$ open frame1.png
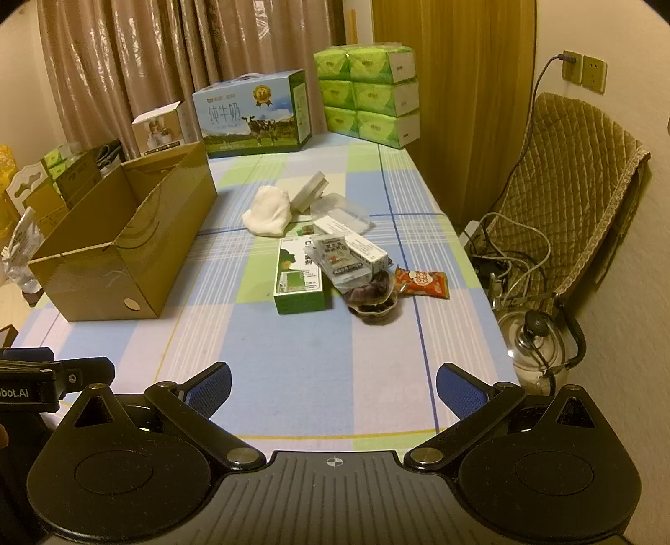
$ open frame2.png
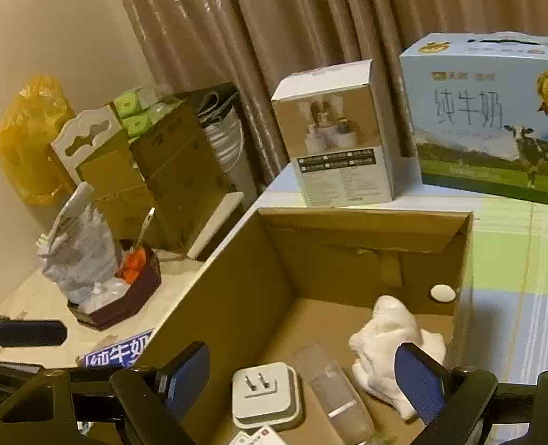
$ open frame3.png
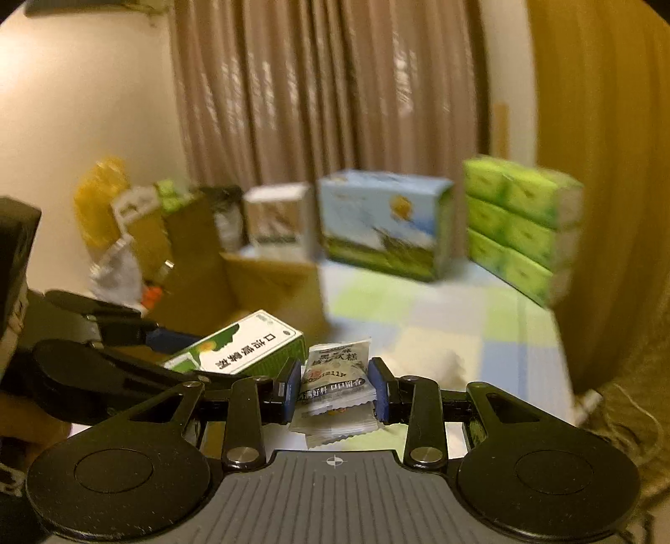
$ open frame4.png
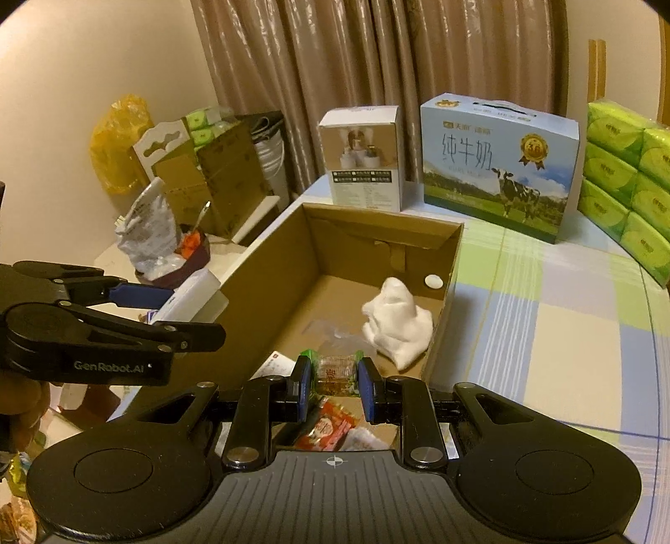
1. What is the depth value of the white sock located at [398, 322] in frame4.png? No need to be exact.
35 cm
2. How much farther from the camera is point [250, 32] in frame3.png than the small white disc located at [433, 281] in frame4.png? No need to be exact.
85 cm
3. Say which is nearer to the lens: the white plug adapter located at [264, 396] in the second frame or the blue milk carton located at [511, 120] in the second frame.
the white plug adapter
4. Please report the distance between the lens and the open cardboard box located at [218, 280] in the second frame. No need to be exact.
36 cm
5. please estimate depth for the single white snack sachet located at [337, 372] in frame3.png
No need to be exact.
13 cm
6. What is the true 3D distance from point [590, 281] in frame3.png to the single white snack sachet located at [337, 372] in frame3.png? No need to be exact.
80 cm
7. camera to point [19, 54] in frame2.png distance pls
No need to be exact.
130 cm
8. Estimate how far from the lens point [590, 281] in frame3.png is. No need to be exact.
60 cm
